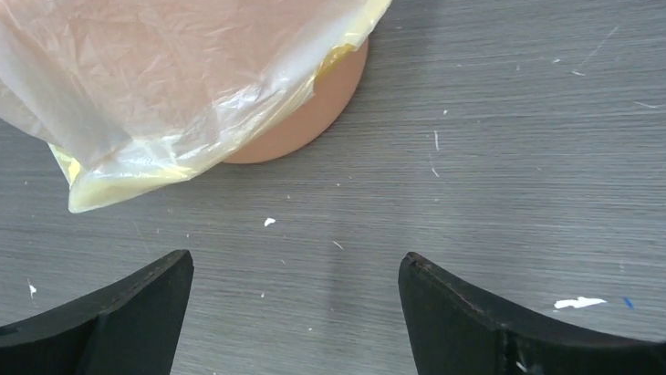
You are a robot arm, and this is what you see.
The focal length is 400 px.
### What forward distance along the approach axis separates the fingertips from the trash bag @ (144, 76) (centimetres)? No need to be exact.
Around 8cm to go.

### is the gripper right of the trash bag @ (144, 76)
Yes

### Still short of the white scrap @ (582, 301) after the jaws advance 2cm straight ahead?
Yes

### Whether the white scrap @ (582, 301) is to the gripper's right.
Yes

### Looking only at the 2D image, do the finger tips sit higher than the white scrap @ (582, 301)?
Yes.

